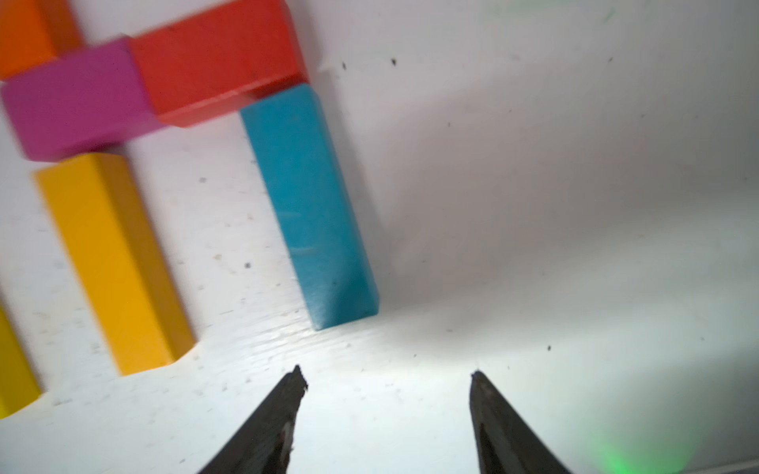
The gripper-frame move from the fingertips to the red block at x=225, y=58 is 5.6 centimeters left, 9.8 centimeters up and 4.9 centimeters forward.
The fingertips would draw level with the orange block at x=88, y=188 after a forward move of 3.8 centimeters.
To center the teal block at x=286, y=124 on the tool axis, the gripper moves 3.5 centimeters left and 7.8 centimeters up.
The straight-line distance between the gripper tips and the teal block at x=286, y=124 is 9.5 centimeters.
